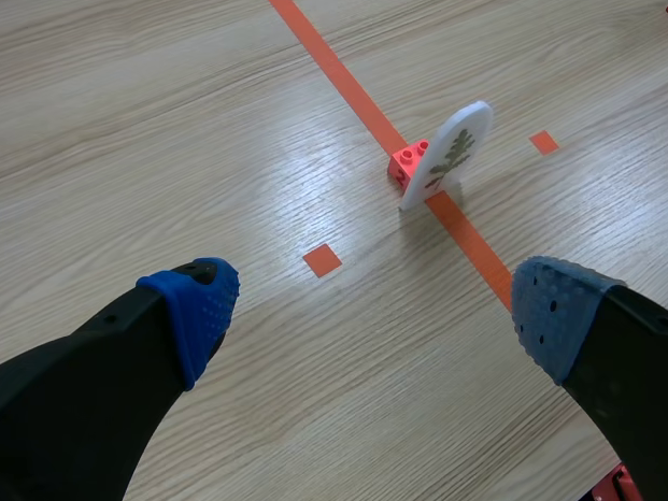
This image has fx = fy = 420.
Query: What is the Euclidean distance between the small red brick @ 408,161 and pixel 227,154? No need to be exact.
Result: Around 137 mm.
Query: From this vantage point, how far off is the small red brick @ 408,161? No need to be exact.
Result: Around 314 mm.
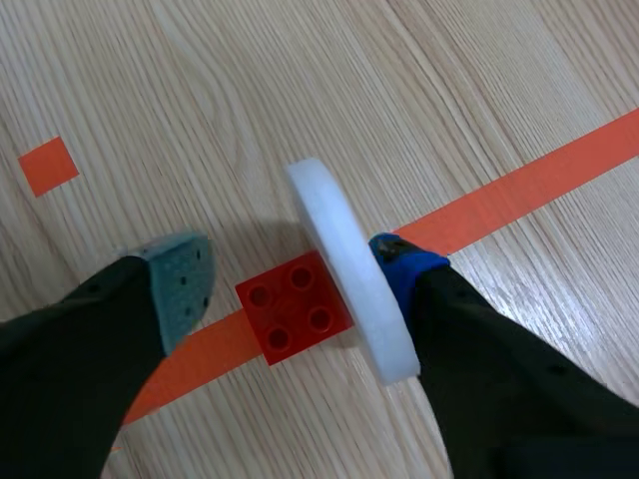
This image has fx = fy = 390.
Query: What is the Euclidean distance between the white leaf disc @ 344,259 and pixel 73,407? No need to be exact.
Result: Around 69 mm.
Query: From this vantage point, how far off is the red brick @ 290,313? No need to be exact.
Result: Around 143 mm.
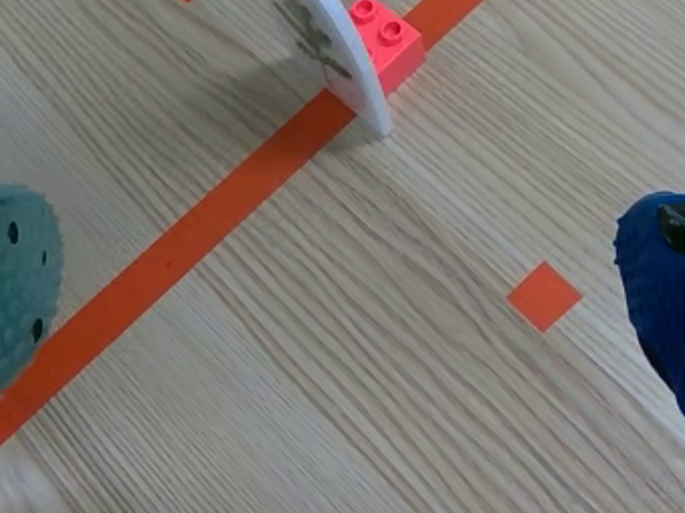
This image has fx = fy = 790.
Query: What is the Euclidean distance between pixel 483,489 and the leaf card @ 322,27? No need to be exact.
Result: Around 166 mm.
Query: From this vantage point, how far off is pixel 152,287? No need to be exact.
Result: Around 319 mm.
